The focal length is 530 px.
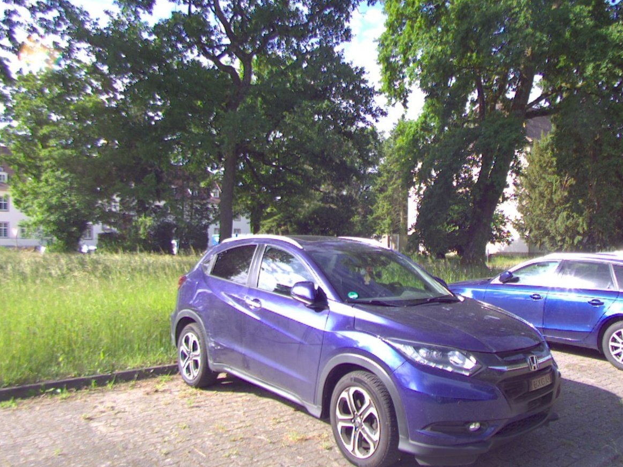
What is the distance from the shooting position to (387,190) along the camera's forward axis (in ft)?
228

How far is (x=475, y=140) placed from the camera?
22056 millimetres

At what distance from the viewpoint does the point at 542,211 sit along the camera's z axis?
42.7 metres

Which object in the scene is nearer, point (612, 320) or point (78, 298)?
point (612, 320)

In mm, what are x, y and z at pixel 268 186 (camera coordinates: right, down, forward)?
(-2269, -2435, 29194)

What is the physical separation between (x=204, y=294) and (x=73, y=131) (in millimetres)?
51870

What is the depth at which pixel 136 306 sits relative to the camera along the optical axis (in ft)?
24.0

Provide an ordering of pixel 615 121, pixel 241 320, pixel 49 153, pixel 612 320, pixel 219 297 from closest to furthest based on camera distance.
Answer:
pixel 241 320
pixel 219 297
pixel 612 320
pixel 615 121
pixel 49 153

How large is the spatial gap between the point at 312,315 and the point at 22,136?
4728 centimetres

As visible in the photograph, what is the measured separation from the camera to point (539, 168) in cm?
4192

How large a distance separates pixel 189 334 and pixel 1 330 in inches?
88.7

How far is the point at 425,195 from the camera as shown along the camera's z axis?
84.9 feet

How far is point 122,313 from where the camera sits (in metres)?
7.21

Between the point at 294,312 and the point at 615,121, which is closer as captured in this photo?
the point at 294,312

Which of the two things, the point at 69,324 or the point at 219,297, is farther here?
the point at 69,324

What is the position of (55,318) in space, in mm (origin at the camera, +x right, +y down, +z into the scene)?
(-3057, 991, 6651)

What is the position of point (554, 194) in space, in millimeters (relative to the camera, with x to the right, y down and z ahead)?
(18927, -2919, 40200)

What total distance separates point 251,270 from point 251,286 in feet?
0.76

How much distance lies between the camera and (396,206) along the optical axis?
6881 centimetres

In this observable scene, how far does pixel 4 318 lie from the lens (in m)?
6.52

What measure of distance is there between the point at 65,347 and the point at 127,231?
3900cm

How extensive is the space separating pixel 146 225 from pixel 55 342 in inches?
1449

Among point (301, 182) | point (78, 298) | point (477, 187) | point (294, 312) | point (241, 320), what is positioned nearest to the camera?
point (294, 312)
